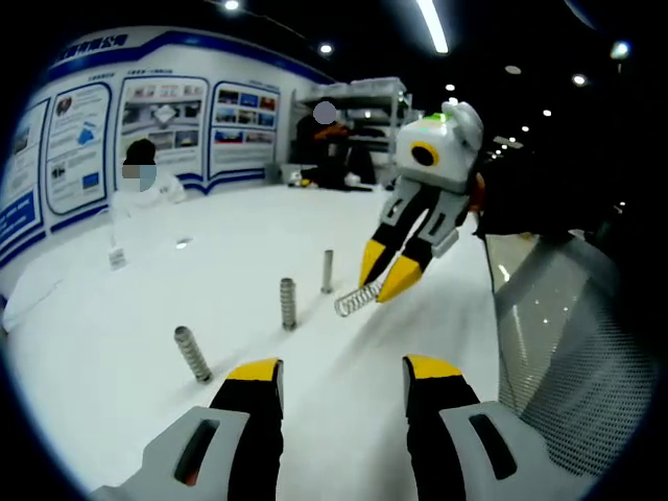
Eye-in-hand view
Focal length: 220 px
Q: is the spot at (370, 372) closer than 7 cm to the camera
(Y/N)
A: N.
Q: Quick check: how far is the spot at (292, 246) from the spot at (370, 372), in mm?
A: That's roughly 303 mm.
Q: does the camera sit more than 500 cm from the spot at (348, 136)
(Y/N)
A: N.
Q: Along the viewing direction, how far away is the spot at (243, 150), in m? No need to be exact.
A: That's 2.14 m.
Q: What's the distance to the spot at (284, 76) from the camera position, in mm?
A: 2107 mm from the camera.
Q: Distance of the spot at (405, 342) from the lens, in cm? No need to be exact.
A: I'd estimate 21 cm.
